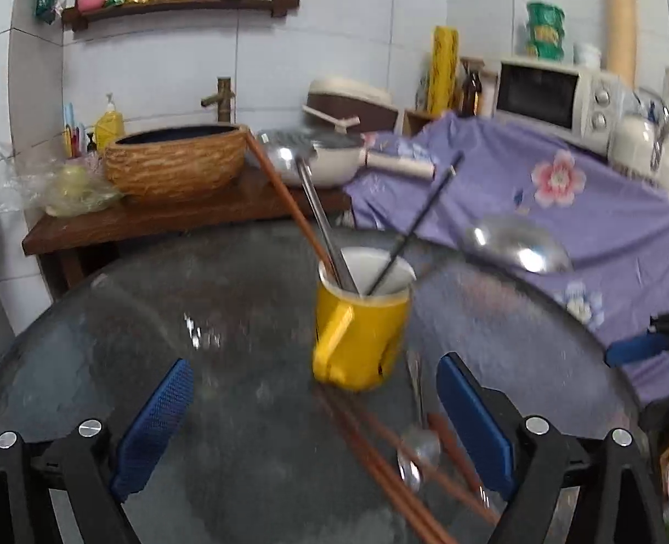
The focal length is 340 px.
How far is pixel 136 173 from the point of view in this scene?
60.8 centimetres

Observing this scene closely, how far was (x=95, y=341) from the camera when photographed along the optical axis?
1.008 feet

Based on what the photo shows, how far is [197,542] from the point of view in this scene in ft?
0.524

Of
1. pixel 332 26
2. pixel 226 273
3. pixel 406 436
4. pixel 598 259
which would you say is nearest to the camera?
pixel 406 436

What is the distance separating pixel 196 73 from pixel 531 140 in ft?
3.447

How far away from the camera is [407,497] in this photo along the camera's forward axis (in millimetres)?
206

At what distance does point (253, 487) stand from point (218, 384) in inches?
4.39

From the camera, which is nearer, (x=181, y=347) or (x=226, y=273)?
(x=181, y=347)

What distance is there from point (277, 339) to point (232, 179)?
1.756 ft

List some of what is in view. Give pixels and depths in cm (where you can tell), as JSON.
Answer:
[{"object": "purple flowered cloth", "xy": [563, 202], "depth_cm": 70.3}, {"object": "slotted ladle", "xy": [311, 191], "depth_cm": 27.9}, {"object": "microwave", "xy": [558, 100], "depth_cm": 74.4}, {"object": "steel ladle", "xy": [517, 246]}, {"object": "woven basin", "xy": [177, 161], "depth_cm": 61.6}, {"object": "black-handled utensil", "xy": [420, 218], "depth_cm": 30.5}]

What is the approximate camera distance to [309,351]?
0.345 meters

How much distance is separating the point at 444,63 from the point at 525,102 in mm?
345

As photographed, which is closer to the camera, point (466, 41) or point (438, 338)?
point (438, 338)

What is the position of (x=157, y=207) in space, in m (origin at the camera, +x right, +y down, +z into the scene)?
(-0.390, -0.141, 0.660)

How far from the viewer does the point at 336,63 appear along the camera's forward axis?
1.051 meters

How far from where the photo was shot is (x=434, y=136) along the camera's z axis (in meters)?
1.067

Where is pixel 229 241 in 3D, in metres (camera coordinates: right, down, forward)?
(-0.176, -0.050, 0.546)

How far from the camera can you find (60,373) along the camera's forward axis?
25.6cm
